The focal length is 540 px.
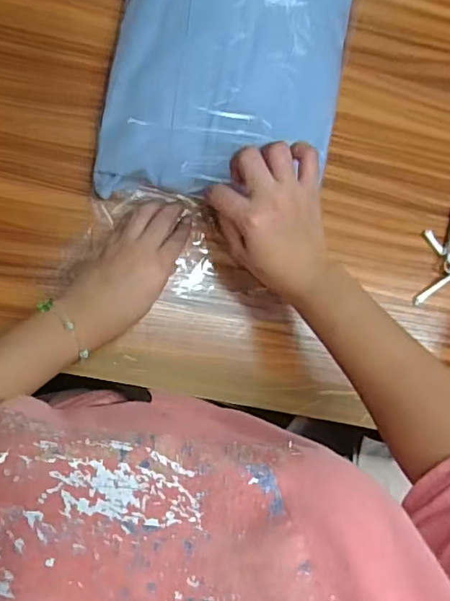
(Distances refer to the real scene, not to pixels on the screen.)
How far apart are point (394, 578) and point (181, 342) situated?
33.2 cm

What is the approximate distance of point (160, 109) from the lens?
19.37 inches

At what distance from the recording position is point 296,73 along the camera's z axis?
520 mm

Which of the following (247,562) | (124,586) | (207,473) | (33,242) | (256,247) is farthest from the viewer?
(33,242)

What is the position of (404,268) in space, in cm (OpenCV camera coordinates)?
(17.6, -2.9, 56.9)

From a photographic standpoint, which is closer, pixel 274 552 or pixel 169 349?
pixel 274 552

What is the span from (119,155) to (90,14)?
0.136 m

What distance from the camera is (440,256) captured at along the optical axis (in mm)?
578

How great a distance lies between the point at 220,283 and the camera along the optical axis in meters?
0.531

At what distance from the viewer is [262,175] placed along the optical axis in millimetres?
431

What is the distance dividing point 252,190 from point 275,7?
18.7 centimetres

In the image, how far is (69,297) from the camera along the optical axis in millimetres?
425

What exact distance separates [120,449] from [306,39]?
43.2cm

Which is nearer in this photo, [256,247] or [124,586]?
[124,586]

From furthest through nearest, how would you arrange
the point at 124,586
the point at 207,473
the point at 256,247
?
the point at 256,247 → the point at 207,473 → the point at 124,586

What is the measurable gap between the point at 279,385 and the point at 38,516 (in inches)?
14.01

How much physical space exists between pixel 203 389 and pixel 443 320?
0.861 ft

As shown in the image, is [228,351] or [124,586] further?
[228,351]

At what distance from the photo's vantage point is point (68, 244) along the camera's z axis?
498 mm

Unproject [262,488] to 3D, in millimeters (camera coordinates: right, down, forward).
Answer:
(17, 86, 239)

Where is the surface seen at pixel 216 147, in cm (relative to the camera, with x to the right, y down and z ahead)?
(-0.9, -13.2, 50.2)

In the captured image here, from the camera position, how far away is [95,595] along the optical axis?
0.573ft

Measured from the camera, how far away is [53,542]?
0.183m
